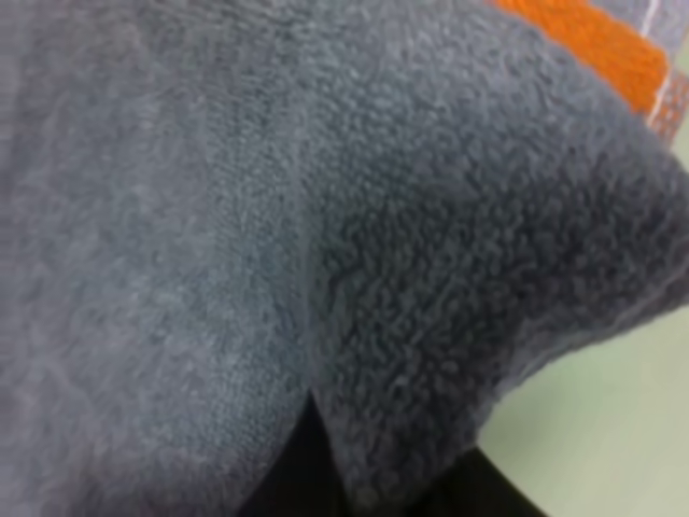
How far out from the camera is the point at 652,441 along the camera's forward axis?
0.958ft

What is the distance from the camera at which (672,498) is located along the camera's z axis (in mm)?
308

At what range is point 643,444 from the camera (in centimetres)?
29.1
